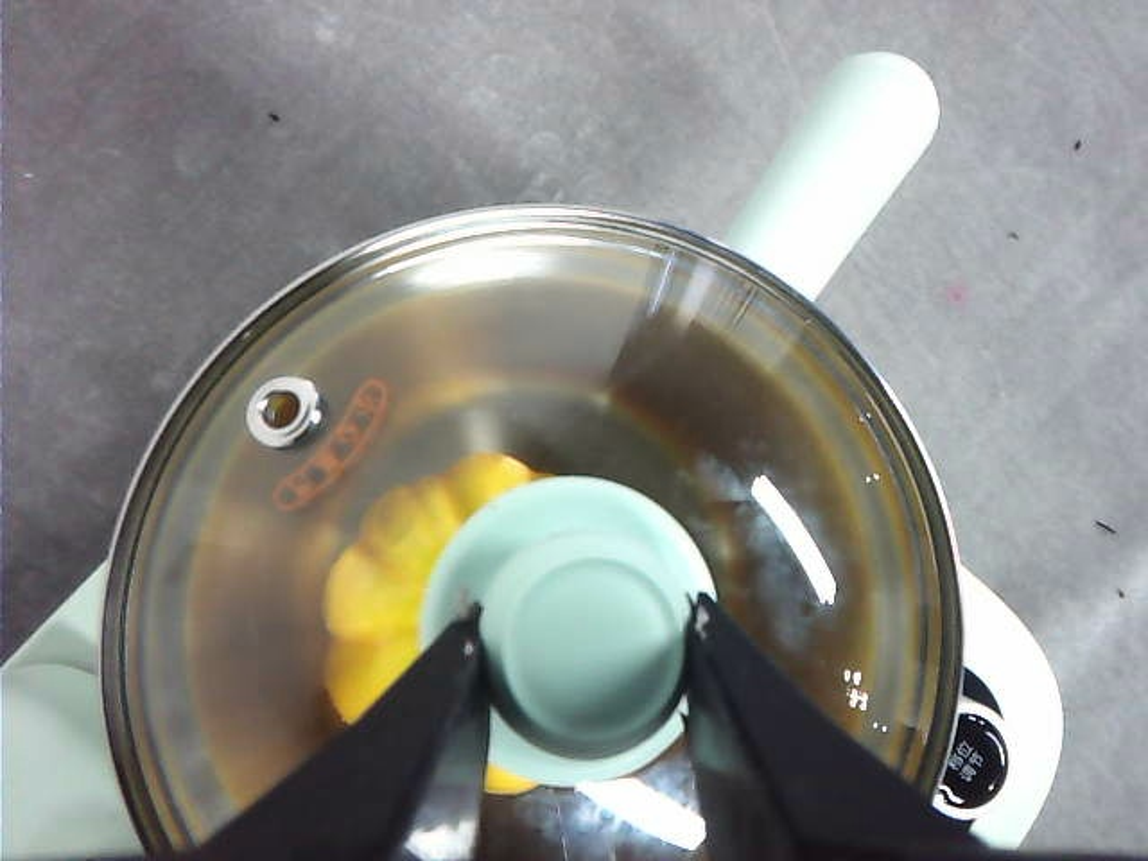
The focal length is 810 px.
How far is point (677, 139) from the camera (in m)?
0.324
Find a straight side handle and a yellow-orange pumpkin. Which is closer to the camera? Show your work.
Straight side handle: at (833, 162), depth ≈ 19.8 cm
Yellow-orange pumpkin: at (404, 556), depth ≈ 15.9 cm
Compare the depths: 15.9 < 19.8
Answer: yellow-orange pumpkin
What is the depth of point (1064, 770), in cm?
31.2
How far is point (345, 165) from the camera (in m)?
0.304
